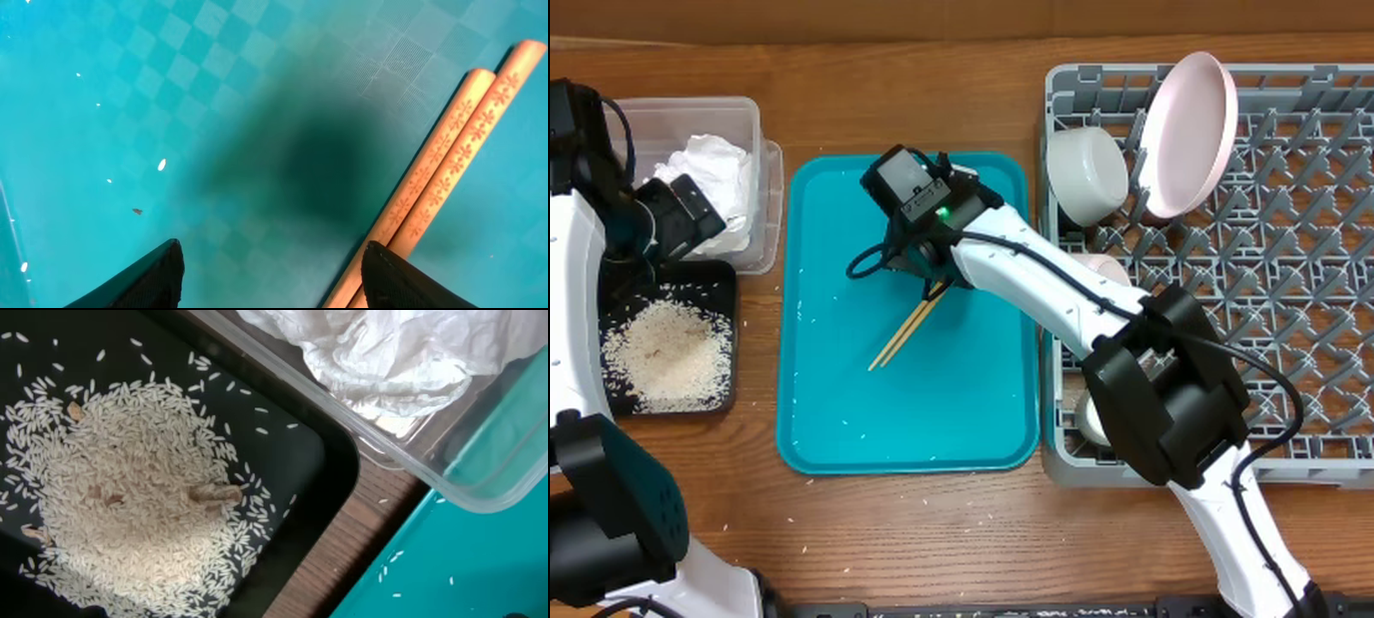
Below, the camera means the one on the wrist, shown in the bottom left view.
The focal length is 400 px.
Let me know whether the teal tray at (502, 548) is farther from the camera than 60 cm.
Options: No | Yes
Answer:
No
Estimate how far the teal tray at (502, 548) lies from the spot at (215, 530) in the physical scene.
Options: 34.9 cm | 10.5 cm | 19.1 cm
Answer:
19.1 cm
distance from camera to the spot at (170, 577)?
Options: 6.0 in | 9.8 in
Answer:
9.8 in
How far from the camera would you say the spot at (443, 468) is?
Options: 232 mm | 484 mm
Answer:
232 mm
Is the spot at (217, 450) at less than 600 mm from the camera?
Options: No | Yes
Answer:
Yes
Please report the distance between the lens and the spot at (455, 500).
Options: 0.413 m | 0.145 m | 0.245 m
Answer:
0.145 m
